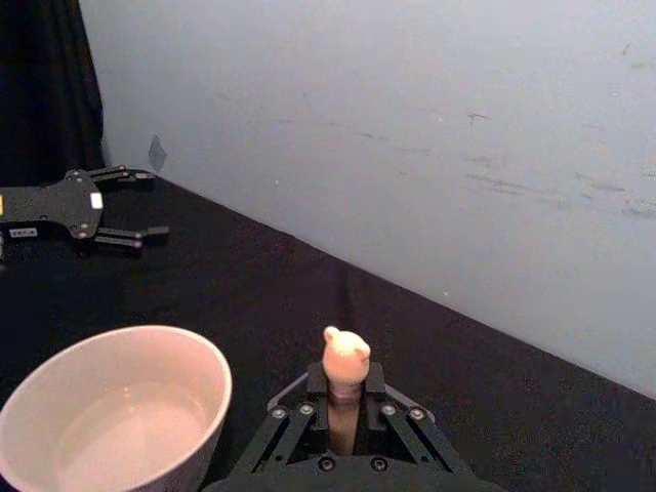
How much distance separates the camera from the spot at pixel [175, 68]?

67.4 centimetres.

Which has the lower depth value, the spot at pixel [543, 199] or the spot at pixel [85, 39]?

The spot at pixel [543, 199].

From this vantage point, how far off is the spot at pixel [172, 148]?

76.1 centimetres.

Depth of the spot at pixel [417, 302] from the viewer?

48.0 centimetres.

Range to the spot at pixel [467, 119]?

40.4 centimetres.

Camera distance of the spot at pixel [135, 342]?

30.5 centimetres.

